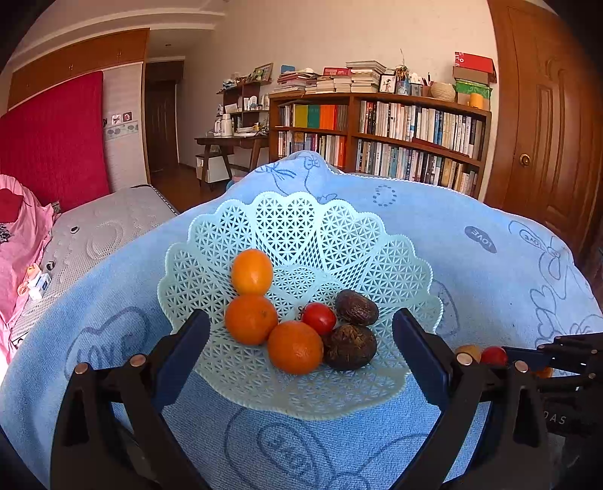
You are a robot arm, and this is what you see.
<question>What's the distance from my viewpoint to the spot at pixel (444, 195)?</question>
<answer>42.8 centimetres</answer>
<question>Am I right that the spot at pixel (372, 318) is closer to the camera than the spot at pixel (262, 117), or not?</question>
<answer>yep</answer>
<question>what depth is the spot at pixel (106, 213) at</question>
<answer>126.5 centimetres</answer>
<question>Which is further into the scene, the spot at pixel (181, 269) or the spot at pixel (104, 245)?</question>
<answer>the spot at pixel (104, 245)</answer>
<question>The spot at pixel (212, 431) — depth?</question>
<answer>10.6 centimetres</answer>
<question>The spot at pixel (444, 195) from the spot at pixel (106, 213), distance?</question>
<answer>194.9 centimetres</answer>
